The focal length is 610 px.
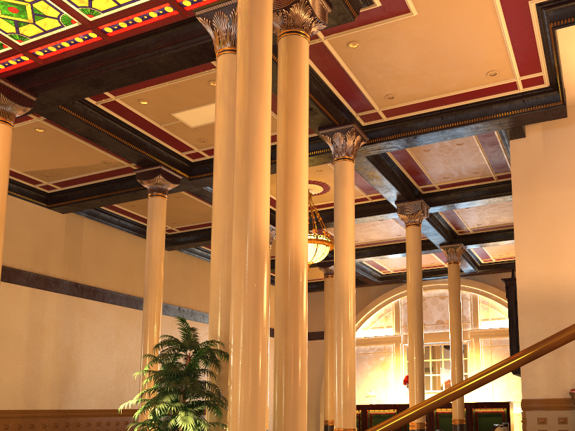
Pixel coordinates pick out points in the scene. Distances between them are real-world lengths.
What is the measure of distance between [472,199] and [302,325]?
880 cm

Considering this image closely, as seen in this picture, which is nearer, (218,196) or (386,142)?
(218,196)

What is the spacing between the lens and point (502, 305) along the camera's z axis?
2054cm

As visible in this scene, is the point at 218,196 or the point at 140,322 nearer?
the point at 218,196

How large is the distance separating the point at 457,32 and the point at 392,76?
1324 millimetres

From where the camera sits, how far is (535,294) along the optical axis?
991 centimetres

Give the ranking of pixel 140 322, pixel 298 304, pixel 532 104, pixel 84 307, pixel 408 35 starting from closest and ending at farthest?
pixel 298 304 < pixel 408 35 < pixel 532 104 < pixel 84 307 < pixel 140 322

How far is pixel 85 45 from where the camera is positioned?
9.07 meters

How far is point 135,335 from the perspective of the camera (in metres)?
16.5

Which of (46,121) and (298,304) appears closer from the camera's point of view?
(298,304)

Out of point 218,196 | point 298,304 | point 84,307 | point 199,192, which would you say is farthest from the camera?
point 84,307

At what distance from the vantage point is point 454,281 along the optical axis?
56.1 ft

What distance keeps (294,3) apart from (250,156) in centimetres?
214

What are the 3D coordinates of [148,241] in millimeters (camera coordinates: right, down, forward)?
(-2618, 530, 11987)

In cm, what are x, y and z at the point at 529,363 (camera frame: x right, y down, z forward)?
(405, 243, 961)

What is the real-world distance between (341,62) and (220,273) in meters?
4.07

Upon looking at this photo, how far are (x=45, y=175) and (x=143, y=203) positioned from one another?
7.87 ft

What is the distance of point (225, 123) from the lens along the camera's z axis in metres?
7.32

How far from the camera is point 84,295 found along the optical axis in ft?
49.8

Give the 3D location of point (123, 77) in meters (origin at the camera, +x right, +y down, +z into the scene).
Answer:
(-2.31, -1.89, 9.28)

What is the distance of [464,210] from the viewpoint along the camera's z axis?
1553cm

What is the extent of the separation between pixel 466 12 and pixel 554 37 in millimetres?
1195

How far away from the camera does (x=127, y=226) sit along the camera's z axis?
16.5 m
